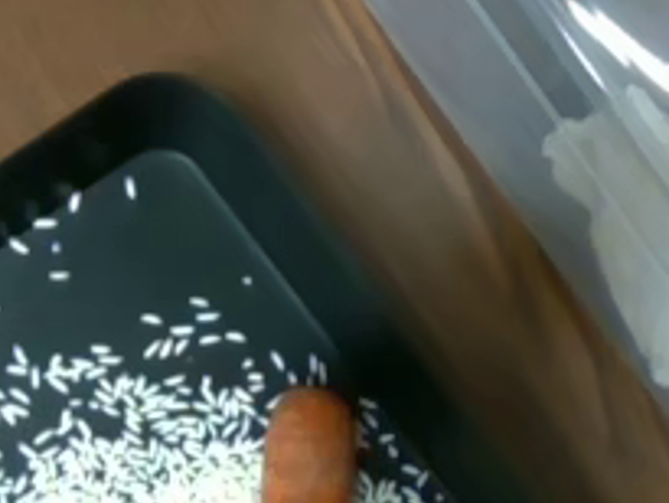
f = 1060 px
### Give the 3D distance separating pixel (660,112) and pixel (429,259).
10.2 centimetres

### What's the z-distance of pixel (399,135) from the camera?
36.7 centimetres

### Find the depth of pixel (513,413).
35.4 centimetres

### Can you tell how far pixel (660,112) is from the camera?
38.1 centimetres

